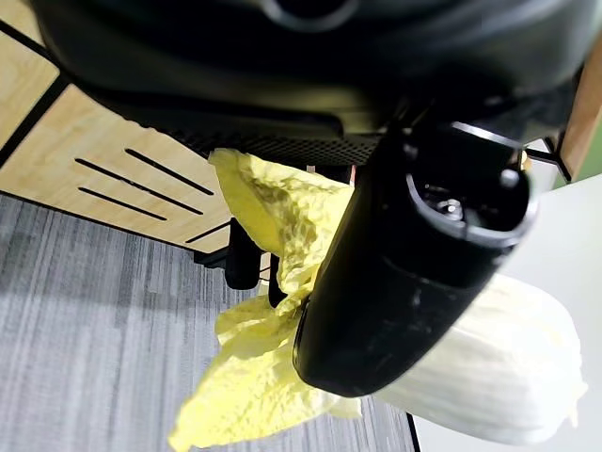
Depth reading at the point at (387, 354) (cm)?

7.8

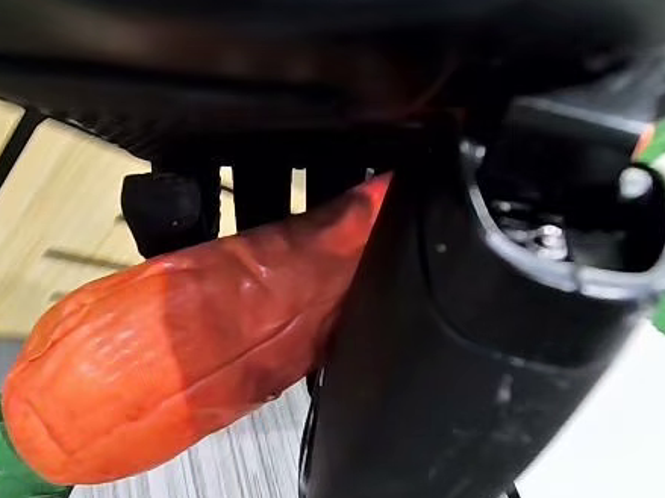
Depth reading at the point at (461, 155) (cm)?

5.7

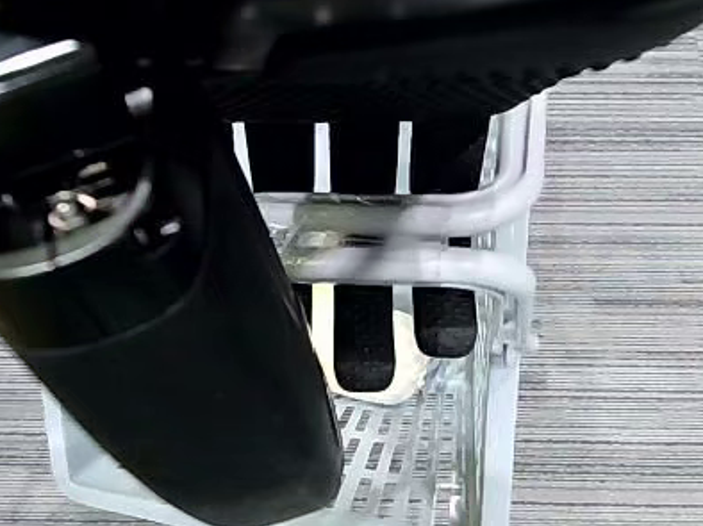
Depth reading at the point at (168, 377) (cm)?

6.0

